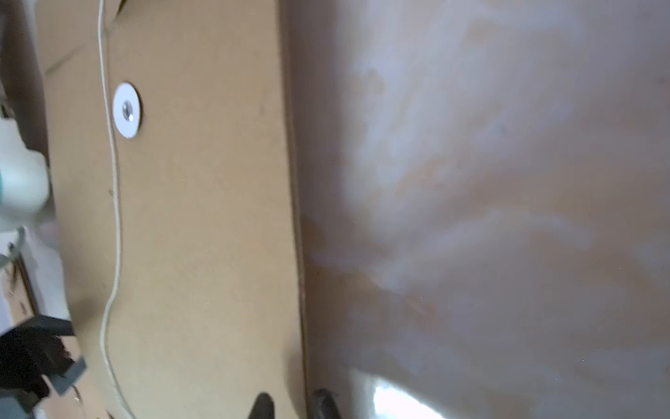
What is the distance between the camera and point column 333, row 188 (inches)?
It's roughly 3.6 inches from the lens.
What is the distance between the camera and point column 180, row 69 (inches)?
It's roughly 4.5 inches from the lens.
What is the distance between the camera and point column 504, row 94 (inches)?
It's roughly 2.7 inches from the lens.
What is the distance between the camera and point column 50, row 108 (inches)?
It's roughly 7.8 inches from the lens.
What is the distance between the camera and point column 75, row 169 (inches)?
It's roughly 7.4 inches from the lens.
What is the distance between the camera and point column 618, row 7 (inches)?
It's roughly 2.3 inches from the lens.
